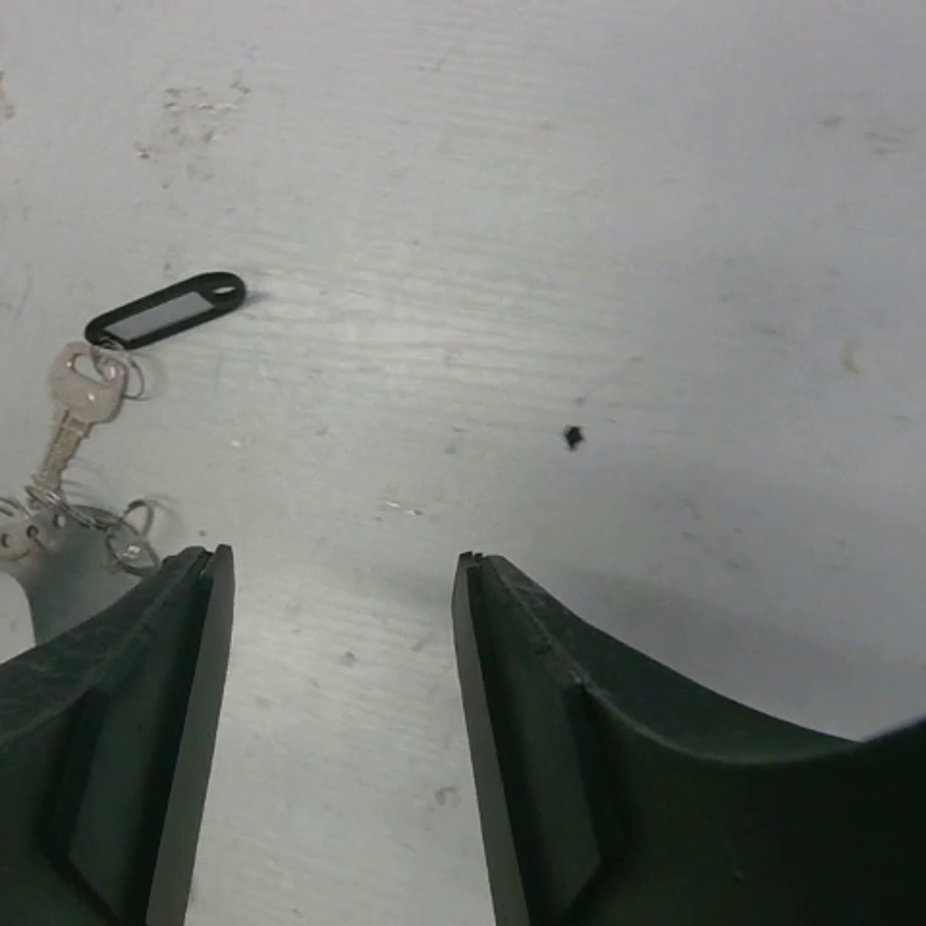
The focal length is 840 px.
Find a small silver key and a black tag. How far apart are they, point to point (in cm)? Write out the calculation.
Small silver key: at (87, 396), depth ≈ 25.2 cm
Black tag: at (190, 303), depth ≈ 24.2 cm
Gap in the image plane ≈ 4.2 cm
Depth gap = 25.2 - 24.2 = 1.0 cm
Straight-line distance = √(gap in the image plane² + depth gap²) = √(4.2² + 1.0²) = 4.3 cm
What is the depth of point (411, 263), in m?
0.23
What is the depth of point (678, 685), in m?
0.09
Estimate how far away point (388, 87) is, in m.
0.23
